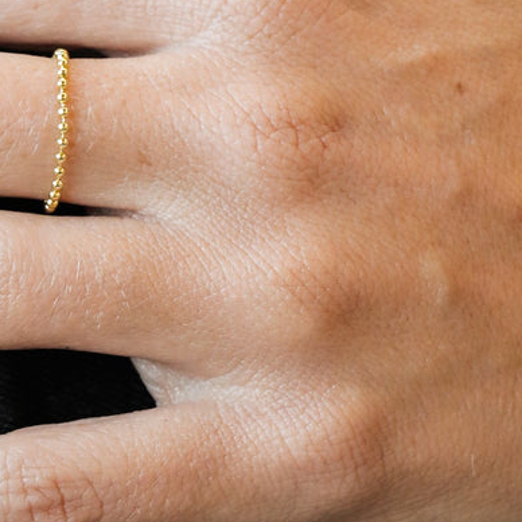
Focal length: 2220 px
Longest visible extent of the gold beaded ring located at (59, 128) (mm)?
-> 20 millimetres
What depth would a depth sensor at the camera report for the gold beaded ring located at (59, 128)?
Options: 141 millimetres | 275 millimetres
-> 275 millimetres
